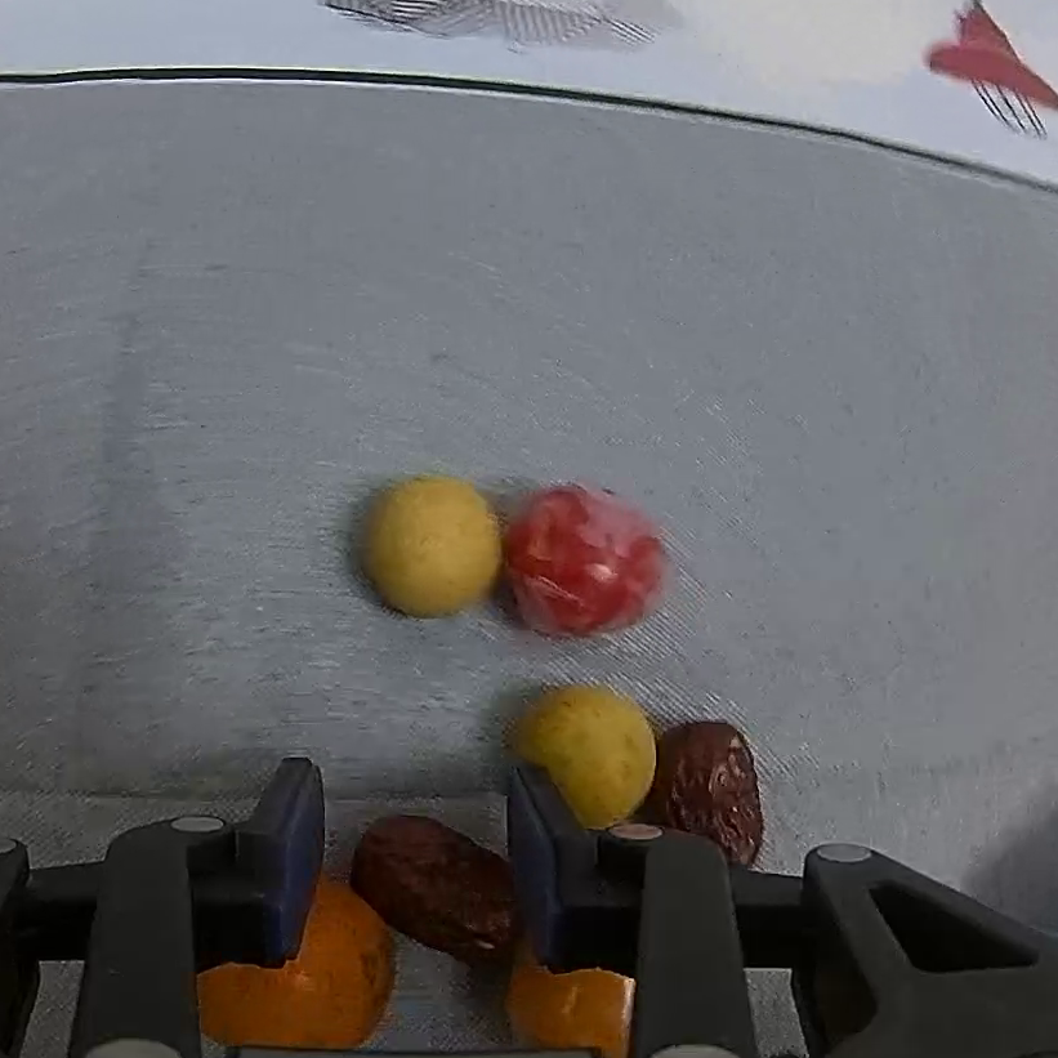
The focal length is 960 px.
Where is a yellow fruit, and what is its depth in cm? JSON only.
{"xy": [585, 751], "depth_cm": 17.1}
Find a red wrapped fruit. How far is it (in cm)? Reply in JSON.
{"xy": [585, 577], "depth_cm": 18.2}
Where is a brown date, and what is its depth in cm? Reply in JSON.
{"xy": [437, 887], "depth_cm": 15.6}
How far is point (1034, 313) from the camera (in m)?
0.259
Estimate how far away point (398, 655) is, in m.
0.192
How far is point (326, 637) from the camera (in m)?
0.192
